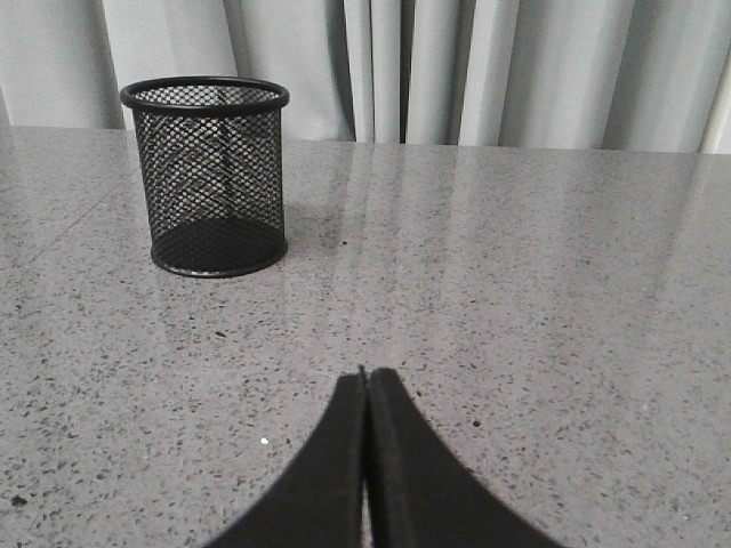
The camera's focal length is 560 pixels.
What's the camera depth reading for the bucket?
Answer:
It's 291 mm away.
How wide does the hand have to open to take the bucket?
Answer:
Looks like 74 mm.
